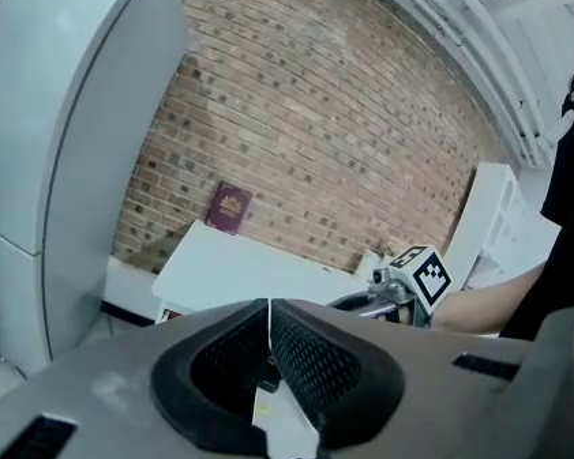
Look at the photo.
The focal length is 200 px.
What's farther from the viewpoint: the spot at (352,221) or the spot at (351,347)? spot at (352,221)
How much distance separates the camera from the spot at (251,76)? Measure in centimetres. 79.3
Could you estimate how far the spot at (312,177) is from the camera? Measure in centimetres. 103.7
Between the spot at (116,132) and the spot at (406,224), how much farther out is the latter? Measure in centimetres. 84.6
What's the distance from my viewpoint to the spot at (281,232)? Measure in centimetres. 108.7
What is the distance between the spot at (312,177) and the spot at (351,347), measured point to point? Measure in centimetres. 102.5
